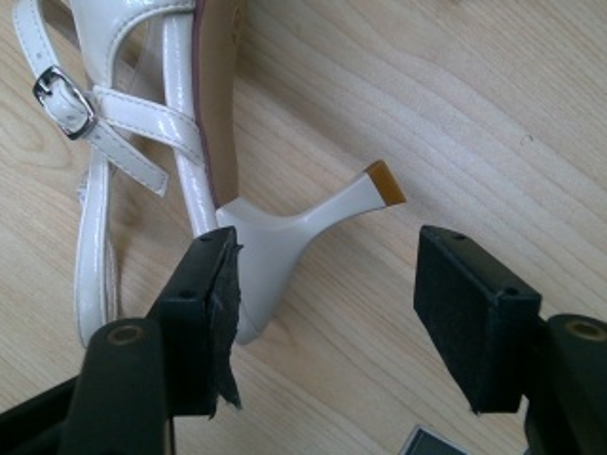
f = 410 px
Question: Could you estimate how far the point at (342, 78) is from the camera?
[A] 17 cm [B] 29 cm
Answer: [A]

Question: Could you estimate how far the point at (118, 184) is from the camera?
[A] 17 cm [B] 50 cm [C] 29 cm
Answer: [A]

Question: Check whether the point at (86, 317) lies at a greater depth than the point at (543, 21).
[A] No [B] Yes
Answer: [A]

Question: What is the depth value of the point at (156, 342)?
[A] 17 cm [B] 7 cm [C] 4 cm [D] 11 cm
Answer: [B]

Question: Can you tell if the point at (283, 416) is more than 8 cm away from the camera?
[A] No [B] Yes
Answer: [B]

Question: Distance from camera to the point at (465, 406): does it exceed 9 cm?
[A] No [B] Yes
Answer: [B]

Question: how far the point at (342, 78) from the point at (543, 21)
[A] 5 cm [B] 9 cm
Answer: [B]

